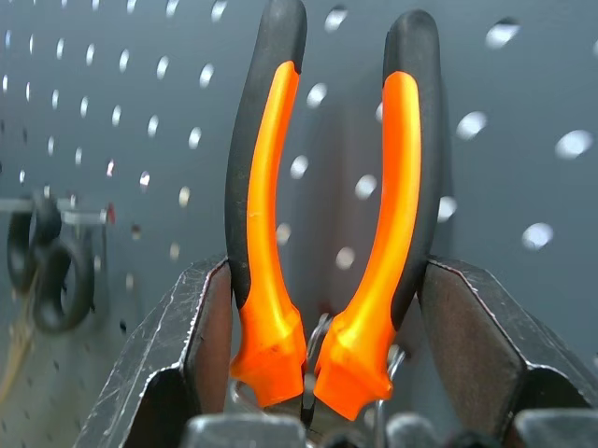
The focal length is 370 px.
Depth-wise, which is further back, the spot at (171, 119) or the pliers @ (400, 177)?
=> spot at (171, 119)
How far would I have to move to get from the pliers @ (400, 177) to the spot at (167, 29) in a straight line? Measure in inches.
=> 4.8
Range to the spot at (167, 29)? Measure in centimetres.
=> 15.2
